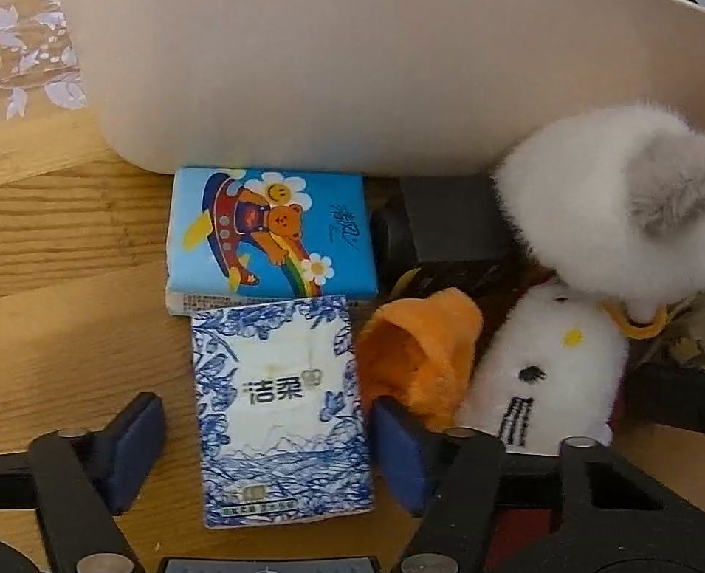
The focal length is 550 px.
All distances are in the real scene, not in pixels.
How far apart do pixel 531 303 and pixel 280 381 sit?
84mm

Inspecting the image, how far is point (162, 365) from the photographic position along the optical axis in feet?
0.547

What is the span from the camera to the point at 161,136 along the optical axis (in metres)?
0.161

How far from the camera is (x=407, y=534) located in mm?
164

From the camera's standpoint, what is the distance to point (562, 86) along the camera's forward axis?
0.504 ft

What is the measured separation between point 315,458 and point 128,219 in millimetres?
111

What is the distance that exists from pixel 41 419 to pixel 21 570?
0.367 feet

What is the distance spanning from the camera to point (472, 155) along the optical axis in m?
0.187

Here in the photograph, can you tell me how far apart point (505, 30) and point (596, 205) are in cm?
5.2

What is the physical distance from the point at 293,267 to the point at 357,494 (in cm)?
7.1

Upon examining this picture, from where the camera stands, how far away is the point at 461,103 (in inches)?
6.24

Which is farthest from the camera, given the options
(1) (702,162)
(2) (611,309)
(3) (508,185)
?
(3) (508,185)

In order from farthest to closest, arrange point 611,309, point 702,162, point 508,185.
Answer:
point 508,185
point 611,309
point 702,162

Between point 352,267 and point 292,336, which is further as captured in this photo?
point 352,267

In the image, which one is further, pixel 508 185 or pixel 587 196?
pixel 508 185

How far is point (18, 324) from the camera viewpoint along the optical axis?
0.159 meters

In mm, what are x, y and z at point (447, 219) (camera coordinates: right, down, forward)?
(31, -21, 178)

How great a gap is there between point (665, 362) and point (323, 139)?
13.8 cm

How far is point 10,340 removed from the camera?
0.156 metres

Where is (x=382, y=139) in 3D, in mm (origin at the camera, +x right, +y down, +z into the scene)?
(10, -47, 173)

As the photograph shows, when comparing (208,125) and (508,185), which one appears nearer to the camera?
(208,125)

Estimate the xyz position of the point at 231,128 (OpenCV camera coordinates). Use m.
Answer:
(-0.036, -0.048, 0.160)

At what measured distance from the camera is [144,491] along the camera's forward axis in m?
0.149
